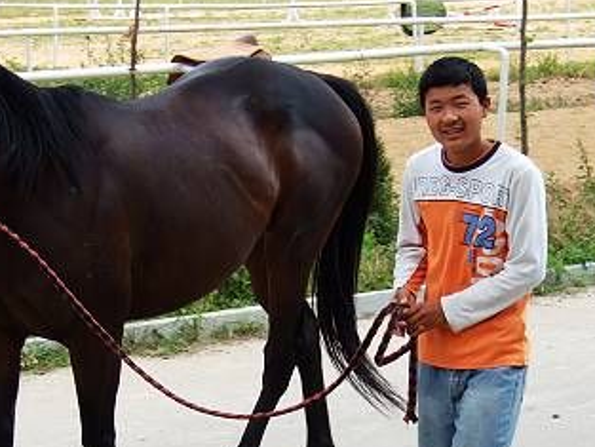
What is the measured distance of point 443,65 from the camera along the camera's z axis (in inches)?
224

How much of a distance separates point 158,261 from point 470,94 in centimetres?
180

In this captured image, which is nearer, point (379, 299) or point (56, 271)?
point (56, 271)

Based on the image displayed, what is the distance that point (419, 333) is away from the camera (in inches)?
226

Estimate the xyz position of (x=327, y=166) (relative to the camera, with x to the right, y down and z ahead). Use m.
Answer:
(0.12, -0.22, 7.89)

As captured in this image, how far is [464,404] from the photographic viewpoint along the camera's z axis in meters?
5.66

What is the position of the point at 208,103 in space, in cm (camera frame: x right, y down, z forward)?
(-34, -45, 761)

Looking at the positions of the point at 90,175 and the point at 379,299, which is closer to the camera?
the point at 90,175

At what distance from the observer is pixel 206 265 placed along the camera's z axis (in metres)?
7.30

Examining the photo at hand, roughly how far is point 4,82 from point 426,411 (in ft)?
6.18

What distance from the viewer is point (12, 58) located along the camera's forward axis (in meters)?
26.3

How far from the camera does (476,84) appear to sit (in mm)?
5684

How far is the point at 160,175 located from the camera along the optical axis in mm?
7102

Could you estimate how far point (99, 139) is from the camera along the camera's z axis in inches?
272

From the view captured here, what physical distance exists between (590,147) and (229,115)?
36.1ft

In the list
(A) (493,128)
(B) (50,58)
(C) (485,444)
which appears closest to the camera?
(C) (485,444)

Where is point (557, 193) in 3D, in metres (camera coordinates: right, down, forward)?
(1.78, -0.21, 13.92)

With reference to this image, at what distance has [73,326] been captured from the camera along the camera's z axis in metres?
6.64

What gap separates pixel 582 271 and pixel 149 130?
226 inches

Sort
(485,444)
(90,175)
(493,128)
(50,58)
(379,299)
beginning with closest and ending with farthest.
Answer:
(485,444) → (90,175) → (379,299) → (493,128) → (50,58)

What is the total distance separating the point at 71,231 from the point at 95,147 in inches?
14.1

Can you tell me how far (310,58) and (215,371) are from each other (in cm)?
262
